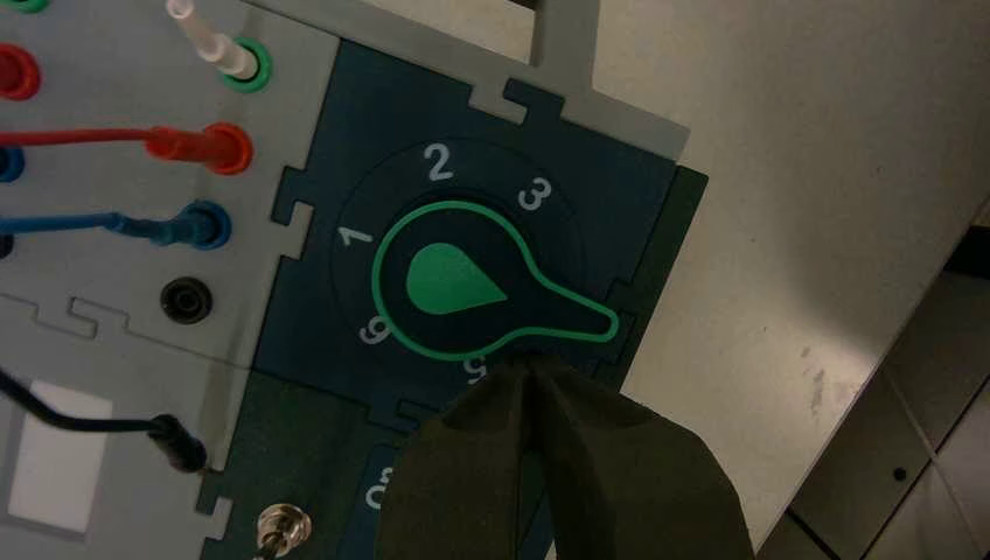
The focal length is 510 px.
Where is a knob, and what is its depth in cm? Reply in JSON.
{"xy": [450, 281], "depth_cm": 12.7}
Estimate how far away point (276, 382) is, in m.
0.154
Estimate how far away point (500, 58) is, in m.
0.136
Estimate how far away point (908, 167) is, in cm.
23.5
